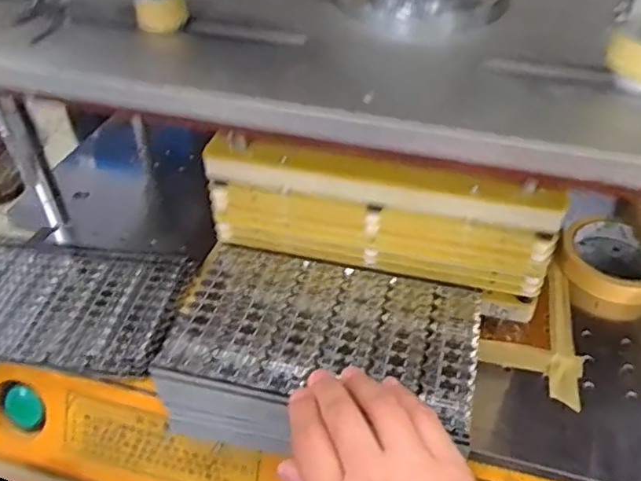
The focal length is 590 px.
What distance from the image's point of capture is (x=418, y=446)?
0.947 feet

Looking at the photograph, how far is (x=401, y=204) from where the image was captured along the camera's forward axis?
400mm

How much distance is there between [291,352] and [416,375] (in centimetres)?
8.0

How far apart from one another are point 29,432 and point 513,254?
0.401 m

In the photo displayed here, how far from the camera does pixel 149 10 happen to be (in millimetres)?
418

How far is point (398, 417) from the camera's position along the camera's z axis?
302 mm

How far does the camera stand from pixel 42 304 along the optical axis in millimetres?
489

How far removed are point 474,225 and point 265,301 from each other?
0.498ft

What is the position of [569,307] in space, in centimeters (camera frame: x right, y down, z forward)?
(21.1, 5.7, 49.2)

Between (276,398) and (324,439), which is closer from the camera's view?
(324,439)

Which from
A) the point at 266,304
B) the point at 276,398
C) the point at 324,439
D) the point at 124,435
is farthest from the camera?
the point at 124,435

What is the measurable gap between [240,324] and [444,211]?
15.5 centimetres

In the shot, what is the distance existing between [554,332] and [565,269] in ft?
0.236

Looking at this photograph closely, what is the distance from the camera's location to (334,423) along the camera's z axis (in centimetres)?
30.4

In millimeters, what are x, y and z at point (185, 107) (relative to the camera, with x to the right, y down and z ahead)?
(-84, -83, 372)

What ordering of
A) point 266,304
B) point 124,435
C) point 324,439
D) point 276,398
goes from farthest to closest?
point 124,435 → point 266,304 → point 276,398 → point 324,439

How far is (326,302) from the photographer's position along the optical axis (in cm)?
40.7

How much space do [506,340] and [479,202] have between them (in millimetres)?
135

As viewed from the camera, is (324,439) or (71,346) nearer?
(324,439)

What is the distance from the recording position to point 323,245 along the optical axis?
443 mm

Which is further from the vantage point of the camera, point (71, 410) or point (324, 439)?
point (71, 410)

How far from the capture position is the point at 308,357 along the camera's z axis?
372 millimetres

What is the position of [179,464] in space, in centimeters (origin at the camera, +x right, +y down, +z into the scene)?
(-10.3, 16.4, 44.0)
